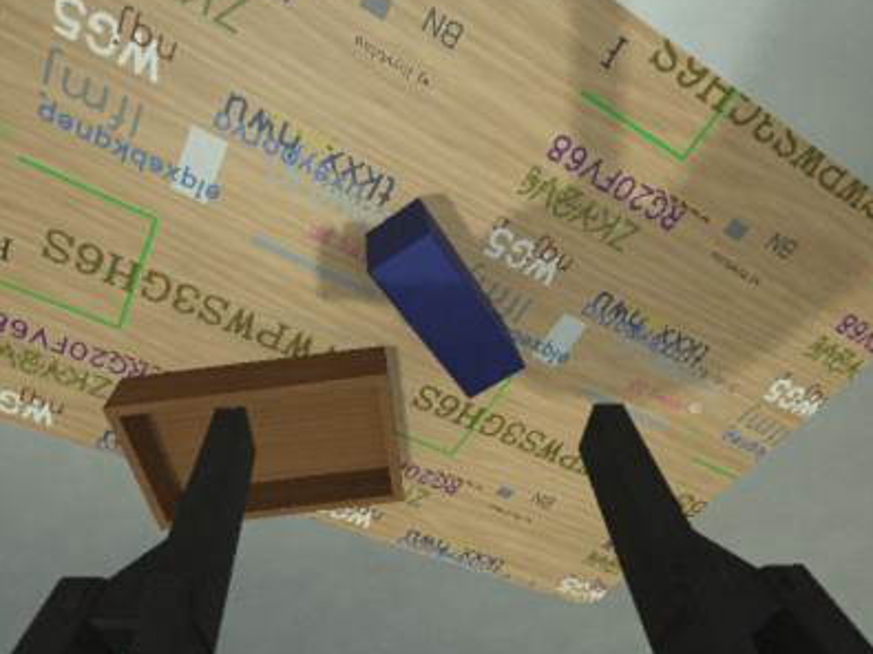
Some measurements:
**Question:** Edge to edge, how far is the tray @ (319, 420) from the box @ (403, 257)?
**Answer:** 0.025m

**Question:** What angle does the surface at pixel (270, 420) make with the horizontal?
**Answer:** 0°

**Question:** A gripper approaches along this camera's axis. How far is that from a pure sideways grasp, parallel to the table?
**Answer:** 59°

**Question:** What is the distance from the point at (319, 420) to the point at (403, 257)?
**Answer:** 0.112m

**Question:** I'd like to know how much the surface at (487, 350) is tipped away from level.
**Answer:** 0°

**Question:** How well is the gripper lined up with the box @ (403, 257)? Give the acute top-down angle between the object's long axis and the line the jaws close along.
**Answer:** 55°

